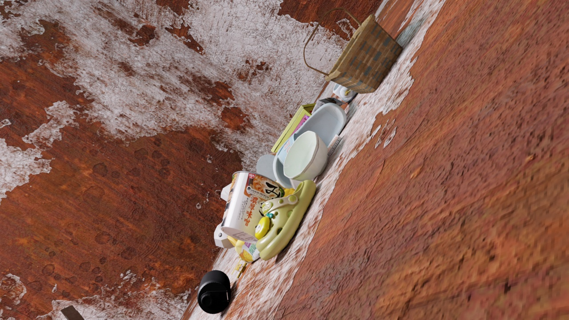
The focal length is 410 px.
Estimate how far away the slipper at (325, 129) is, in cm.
99.8
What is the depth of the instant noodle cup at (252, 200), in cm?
88.3
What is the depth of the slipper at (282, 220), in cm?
81.1
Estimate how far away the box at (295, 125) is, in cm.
150.6
